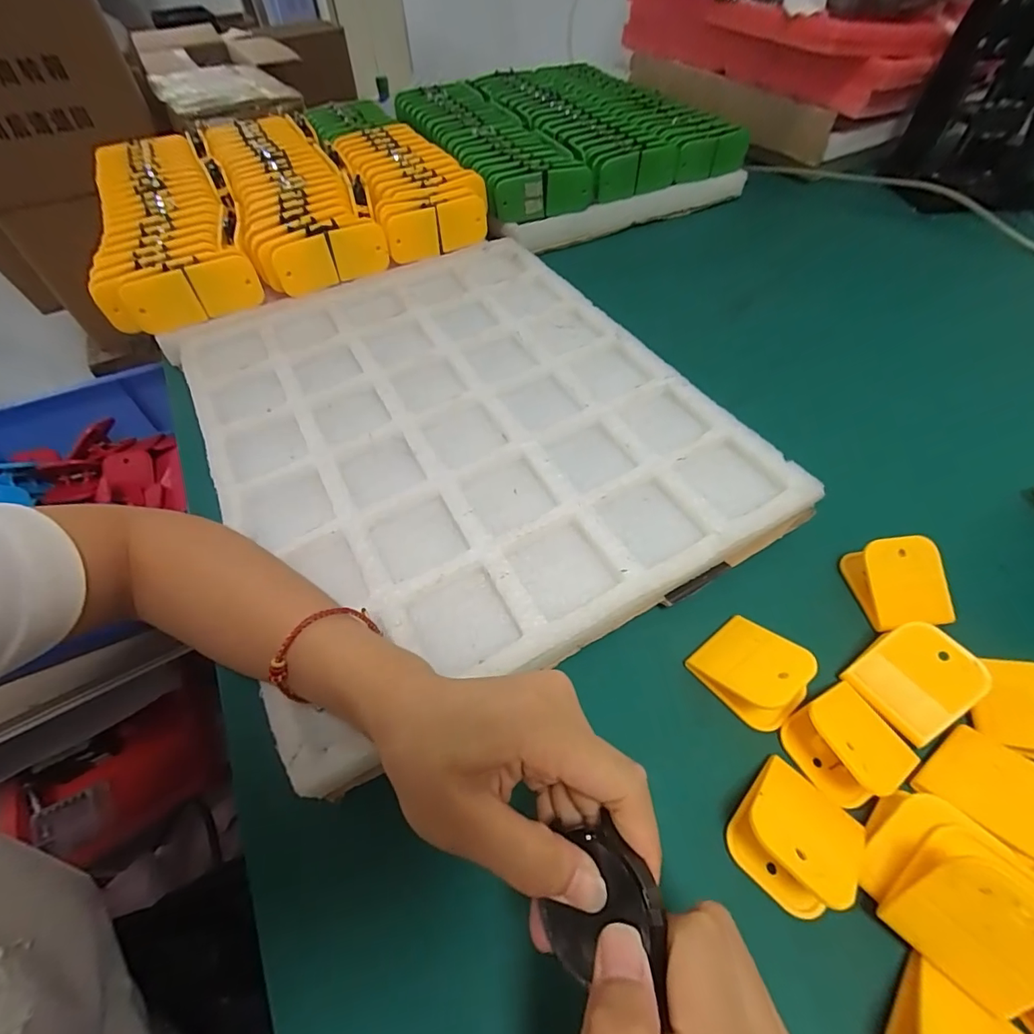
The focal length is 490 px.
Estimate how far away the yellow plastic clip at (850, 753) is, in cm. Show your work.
Edge pixels: (805, 706), (891, 795)
True span ≈ 6.3 cm
Span in pixels = sqrt((891 - 805)^2 + (795 - 706)^2) = 124 px
Distance from the camera = focal length * true span / span in pixels = 490 * 6.3 / 124 = 24.9 cm
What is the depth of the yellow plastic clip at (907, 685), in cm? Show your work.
Edge pixels: (877, 638), (962, 716)
True span ≈ 6.2 cm
Span in pixels = sqrt((962 - 877)^2 + (716 - 638)^2) = 115 px
Distance from the camera = focal length * true span / span in pixels = 490 * 6.2 / 115 = 26.4 cm
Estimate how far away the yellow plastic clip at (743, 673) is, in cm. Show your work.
Edge pixels: (717, 630), (797, 706)
True span ≈ 6.3 cm
Span in pixels = sqrt((797 - 717)^2 + (706 - 630)^2) = 110 px
Distance from the camera = focal length * true span / span in pixels = 490 * 6.3 / 110 = 28.1 cm
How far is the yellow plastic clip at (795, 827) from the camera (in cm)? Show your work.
Edge pixels: (738, 806), (855, 903)
True span ≈ 7.1 cm
Span in pixels = sqrt((855 - 738)^2 + (903 - 806)^2) = 152 px
Distance from the camera = focal length * true span / span in pixels = 490 * 7.1 / 152 = 22.9 cm
